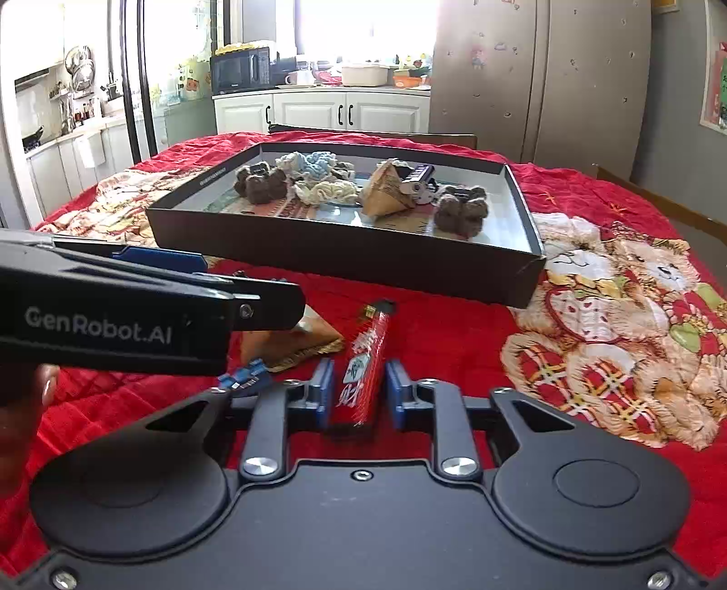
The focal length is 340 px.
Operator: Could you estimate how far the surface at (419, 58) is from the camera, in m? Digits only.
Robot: 1.547
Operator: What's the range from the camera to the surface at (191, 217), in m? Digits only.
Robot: 0.245
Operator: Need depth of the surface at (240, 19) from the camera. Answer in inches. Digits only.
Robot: 68.3
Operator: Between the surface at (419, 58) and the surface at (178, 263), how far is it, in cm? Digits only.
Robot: 191.2
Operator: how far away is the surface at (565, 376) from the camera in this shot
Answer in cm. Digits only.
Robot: 16.4
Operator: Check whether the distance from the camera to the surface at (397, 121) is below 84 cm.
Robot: no
